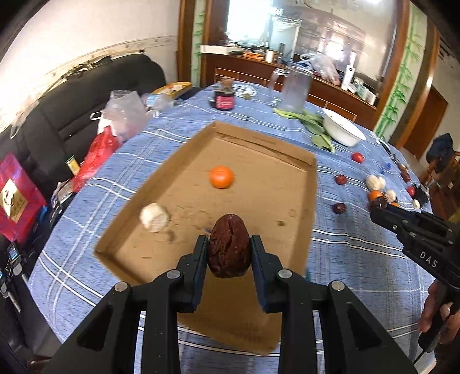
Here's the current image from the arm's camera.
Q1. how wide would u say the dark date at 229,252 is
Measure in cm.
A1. 2.5 centimetres

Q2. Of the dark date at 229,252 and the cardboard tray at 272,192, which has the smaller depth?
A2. The dark date

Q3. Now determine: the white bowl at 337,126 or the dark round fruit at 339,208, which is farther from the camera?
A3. The white bowl

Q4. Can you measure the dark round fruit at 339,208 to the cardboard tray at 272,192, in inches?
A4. 4.7 inches

